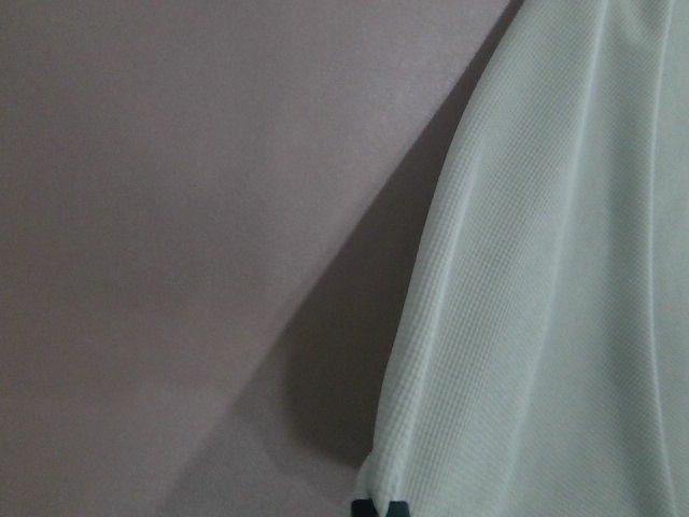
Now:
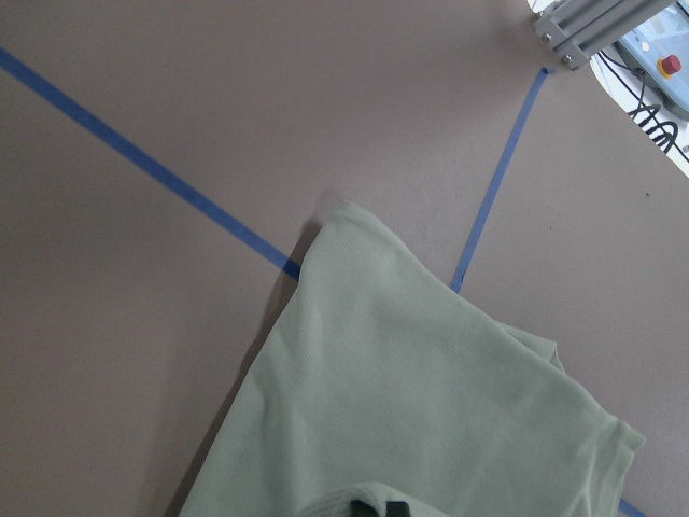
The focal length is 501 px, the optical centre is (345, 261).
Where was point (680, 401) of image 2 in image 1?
out of view
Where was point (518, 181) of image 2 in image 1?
out of view
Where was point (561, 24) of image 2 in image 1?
out of view
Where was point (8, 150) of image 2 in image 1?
out of view
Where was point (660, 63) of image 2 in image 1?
out of view
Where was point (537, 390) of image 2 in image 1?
out of view
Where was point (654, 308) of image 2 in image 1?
out of view
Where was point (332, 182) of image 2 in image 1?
out of view
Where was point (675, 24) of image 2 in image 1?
out of view
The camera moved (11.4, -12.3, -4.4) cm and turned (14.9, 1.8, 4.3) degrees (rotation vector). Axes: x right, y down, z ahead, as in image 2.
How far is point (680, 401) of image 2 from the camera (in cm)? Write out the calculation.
In image 1: out of view, so can't triangulate
Estimated depth: about 50.2 cm
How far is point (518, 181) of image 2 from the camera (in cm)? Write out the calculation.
In image 1: out of view, so can't triangulate
Estimated depth: about 46.4 cm
